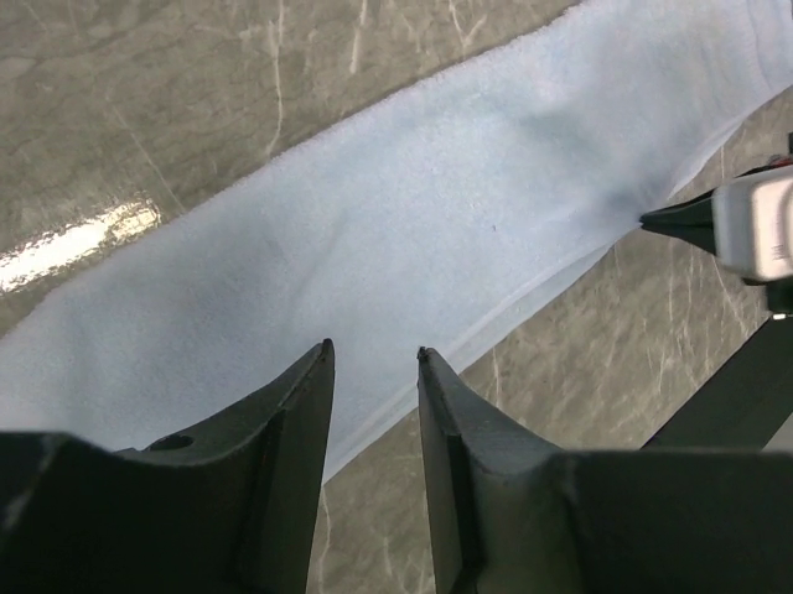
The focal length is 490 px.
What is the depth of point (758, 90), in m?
0.467
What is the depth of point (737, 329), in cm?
47.8
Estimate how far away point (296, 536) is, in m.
0.100
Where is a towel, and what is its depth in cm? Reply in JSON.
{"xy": [425, 223], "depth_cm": 30.0}
